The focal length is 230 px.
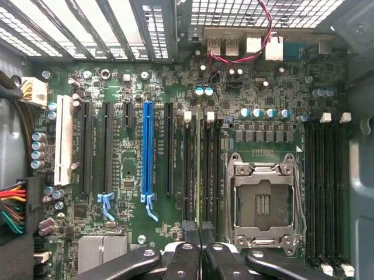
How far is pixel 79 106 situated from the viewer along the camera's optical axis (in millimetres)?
225

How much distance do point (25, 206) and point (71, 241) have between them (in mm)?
55

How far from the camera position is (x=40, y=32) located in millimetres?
178

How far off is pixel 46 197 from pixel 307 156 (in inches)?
10.24

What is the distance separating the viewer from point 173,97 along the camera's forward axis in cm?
23.6

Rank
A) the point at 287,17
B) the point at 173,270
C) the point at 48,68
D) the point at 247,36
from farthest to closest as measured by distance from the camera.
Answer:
1. the point at 48,68
2. the point at 247,36
3. the point at 287,17
4. the point at 173,270

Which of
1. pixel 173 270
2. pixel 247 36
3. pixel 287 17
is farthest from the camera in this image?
pixel 247 36

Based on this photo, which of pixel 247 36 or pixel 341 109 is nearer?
pixel 247 36

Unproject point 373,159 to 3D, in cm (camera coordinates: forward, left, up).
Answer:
(21.3, -17.5, -1.6)

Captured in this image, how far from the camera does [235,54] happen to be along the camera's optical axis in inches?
8.78

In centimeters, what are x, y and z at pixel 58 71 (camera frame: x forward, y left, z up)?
(23.4, 13.1, 7.3)

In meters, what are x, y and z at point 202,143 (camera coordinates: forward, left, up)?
(0.231, -0.017, 0.000)

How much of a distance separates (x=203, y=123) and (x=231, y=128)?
3.0 centimetres

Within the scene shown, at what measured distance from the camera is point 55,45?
0.657 feet

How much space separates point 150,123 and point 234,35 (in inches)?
4.52

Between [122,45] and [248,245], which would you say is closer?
[122,45]

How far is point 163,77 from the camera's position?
0.776 ft

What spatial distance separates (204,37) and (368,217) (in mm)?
231

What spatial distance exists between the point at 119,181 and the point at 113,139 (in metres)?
0.042

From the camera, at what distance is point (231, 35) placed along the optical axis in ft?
0.706

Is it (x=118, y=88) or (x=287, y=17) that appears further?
(x=118, y=88)

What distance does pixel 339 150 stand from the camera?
23.4 cm

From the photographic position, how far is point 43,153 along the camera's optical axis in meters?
0.228
